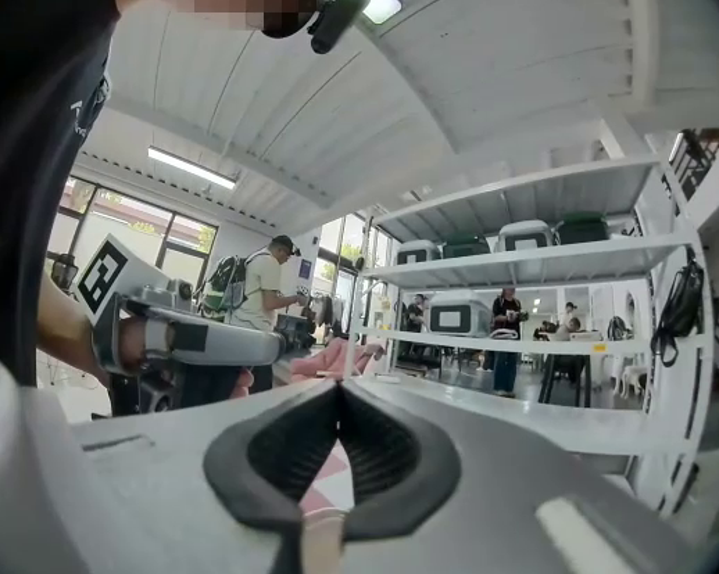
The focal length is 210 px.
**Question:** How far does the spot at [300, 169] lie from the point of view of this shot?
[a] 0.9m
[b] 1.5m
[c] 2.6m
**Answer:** c

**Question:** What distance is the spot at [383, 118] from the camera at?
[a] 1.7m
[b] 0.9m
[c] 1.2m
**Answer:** a

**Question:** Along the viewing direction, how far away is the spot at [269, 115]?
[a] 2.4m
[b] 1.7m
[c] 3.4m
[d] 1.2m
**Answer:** b

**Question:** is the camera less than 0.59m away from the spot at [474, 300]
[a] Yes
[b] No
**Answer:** b

